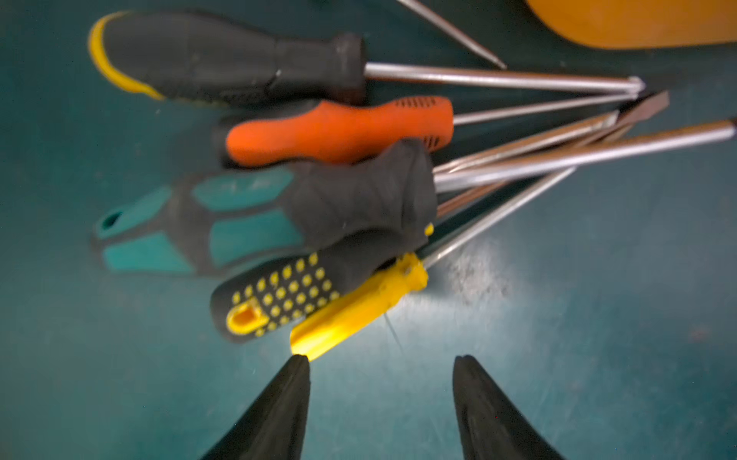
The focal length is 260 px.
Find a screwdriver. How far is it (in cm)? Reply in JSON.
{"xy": [167, 55], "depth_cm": 7.9}
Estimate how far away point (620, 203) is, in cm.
11.4
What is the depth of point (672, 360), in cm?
13.3
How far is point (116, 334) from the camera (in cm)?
14.7
